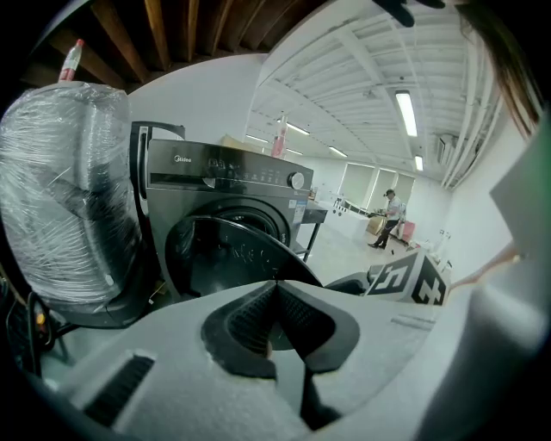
- Estimate the depth separation of the spot at (394, 173) relative to the spot at (155, 221). Give it in m. Round it.
- 3.7 m
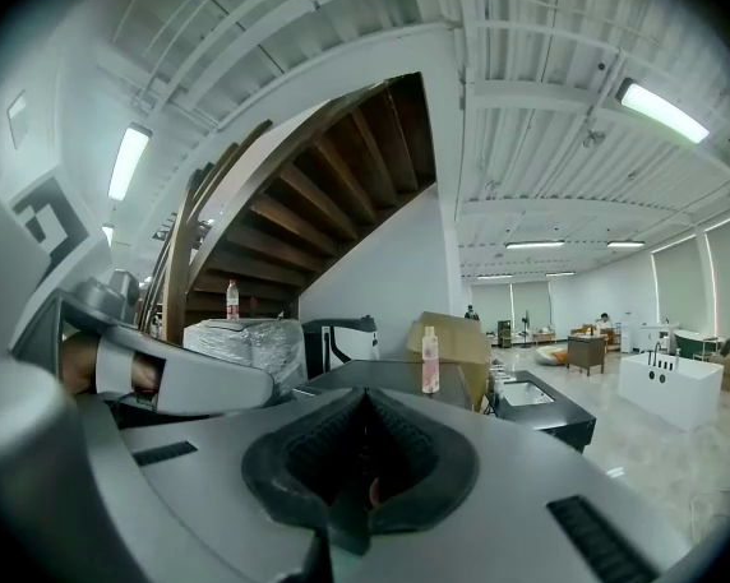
- Estimate the depth separation of the spot at (448, 361) relative to the spot at (264, 324). Give it in m. Round it.
- 0.2 m
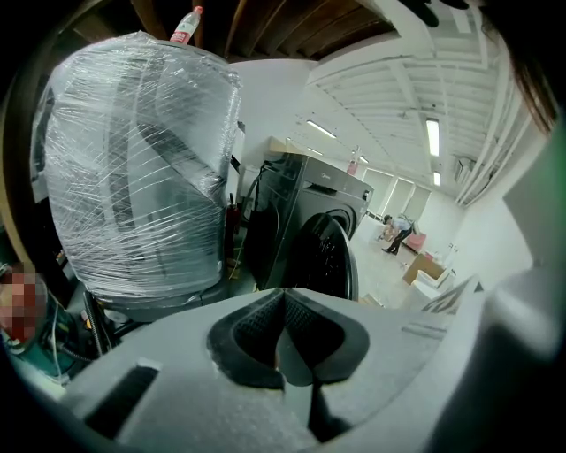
- Estimate the depth separation of the spot at (375, 138) relative to the spot at (389, 277). Give it in m. Round it.
- 1.1 m
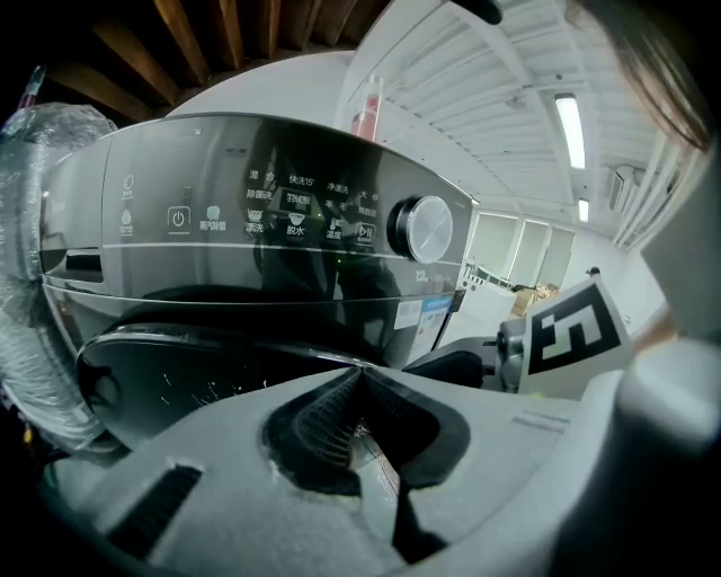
- Estimate the depth separation of the spot at (420, 142) relative to the spot at (403, 292). Give it in m. Round it.
- 2.4 m
